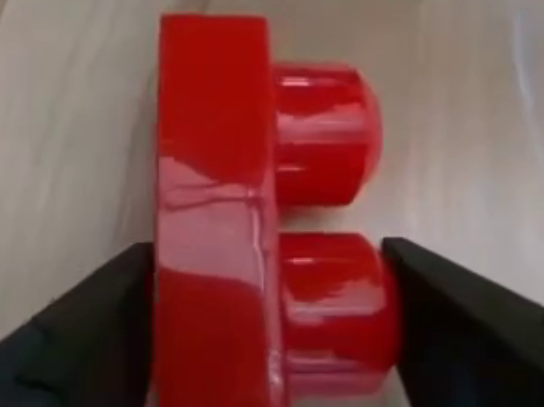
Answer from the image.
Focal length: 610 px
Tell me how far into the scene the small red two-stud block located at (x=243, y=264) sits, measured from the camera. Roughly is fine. 88 millimeters
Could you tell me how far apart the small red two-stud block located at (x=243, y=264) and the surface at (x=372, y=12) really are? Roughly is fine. 76 millimeters
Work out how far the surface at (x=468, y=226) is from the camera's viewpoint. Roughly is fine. 126 millimeters
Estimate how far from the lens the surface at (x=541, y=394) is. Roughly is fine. 66 millimeters
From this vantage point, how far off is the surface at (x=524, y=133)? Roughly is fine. 131 millimeters
